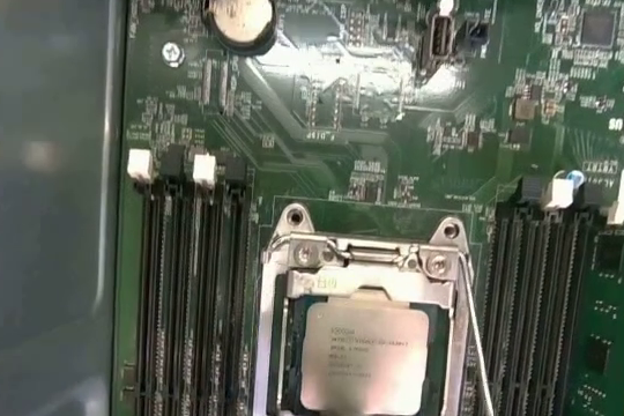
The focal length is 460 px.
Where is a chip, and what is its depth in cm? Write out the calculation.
Location: (599, 22)
Edges: (582, 26), (613, 29)
Apparent size = √((613 - 582)² + (29 - 26)²) = 31 px
Physical size ≈ 1.1 cm
Distance from the camera = focal length · physical size / apparent size = 460 · 1.1 / 31 = 16.3 cm
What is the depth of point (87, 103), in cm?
14.1
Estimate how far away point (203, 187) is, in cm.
15.2
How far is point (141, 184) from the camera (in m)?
0.149
